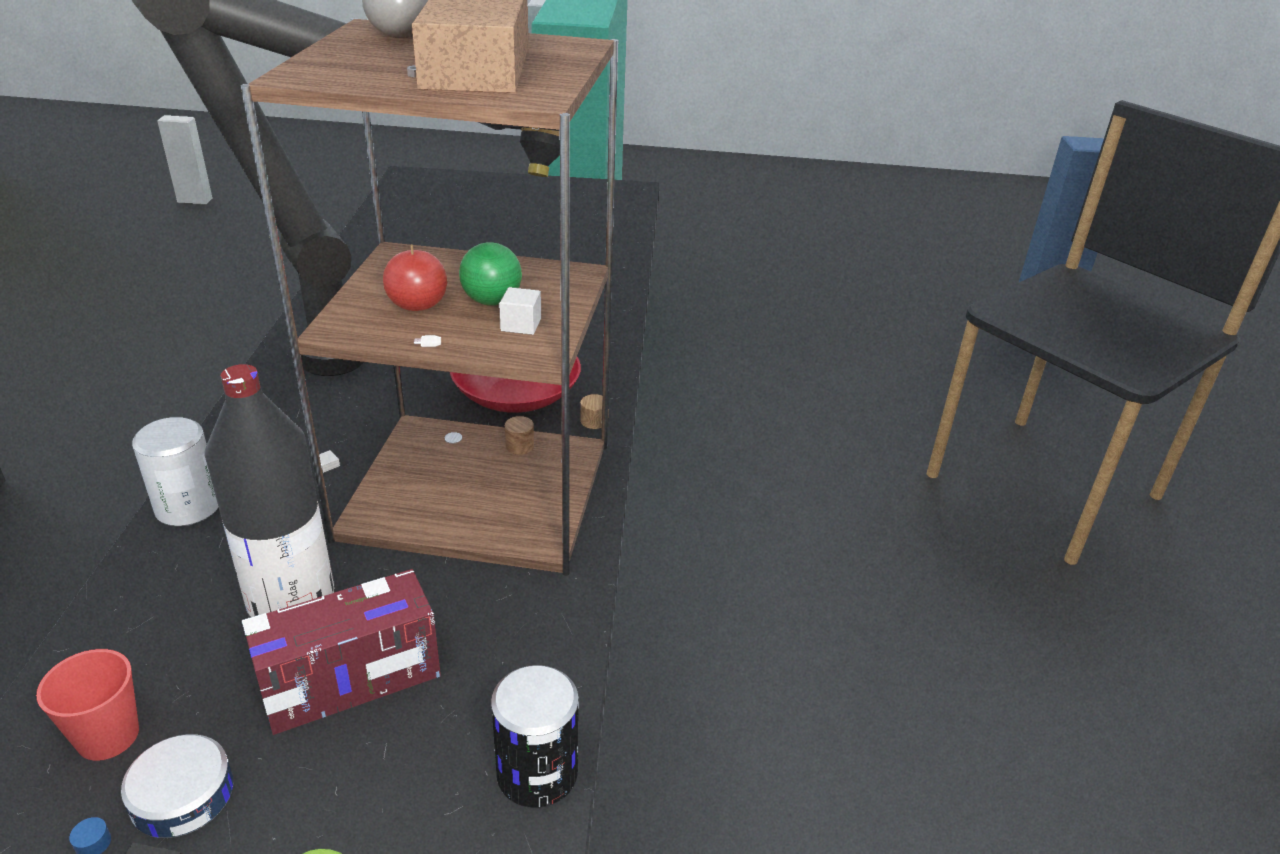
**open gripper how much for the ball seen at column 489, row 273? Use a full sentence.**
The ball seen at column 489, row 273 is approximately 6.3 cm in width.

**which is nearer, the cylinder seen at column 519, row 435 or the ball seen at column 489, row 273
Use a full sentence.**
Out of the cylinder seen at column 519, row 435 and the ball seen at column 489, row 273, closest to the camera is the ball.

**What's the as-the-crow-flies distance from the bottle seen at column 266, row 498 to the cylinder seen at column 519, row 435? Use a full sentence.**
The distance from the bottle seen at column 266, row 498 to the cylinder seen at column 519, row 435 is 41.0 cm.

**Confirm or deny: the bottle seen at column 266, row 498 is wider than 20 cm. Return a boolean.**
false

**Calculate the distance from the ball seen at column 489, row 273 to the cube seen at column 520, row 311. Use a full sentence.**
The distance of the ball seen at column 489, row 273 from the cube seen at column 520, row 311 is about 5.7 cm.

